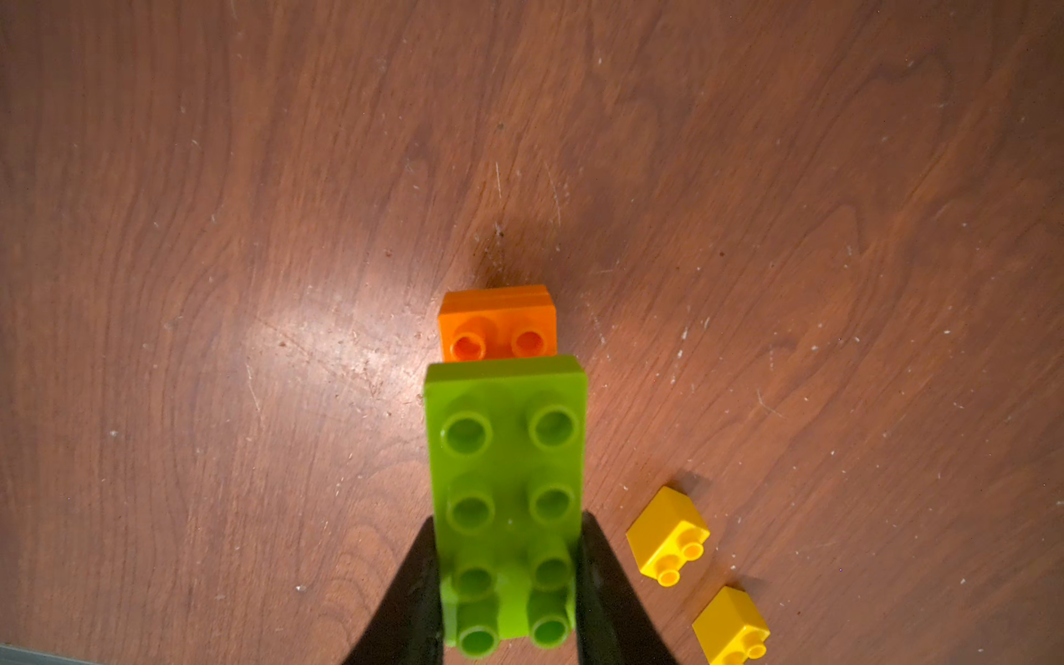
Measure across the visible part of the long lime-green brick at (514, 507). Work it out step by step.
True span ≈ 3.1 cm
Edges: (434, 512), (581, 503)
Span in pixels = sqrt((581 - 434)^2 + (512 - 503)^2) = 147 px
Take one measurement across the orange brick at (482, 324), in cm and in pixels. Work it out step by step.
True span ≈ 3.3 cm
Edges: (439, 328), (556, 319)
Span in pixels = sqrt((556 - 439)^2 + (328 - 319)^2) = 117 px
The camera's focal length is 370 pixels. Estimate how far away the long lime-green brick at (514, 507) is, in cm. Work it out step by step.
Distance from the camera = focal length * true span / span in pixels = 370 * 3.1 / 147 = 7.8 cm
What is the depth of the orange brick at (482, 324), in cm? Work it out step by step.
Distance from the camera = focal length * true span / span in pixels = 370 * 3.3 / 117 = 10.4 cm
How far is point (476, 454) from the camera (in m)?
0.073
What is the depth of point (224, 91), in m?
0.113
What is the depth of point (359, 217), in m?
0.127
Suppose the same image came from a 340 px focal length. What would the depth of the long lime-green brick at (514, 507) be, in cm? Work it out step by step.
Distance from the camera = focal length * true span / span in pixels = 340 * 3.1 / 147 = 7.2 cm
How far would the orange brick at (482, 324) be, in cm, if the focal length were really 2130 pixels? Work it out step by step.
Distance from the camera = focal length * true span / span in pixels = 2130 * 3.3 / 117 = 60.1 cm
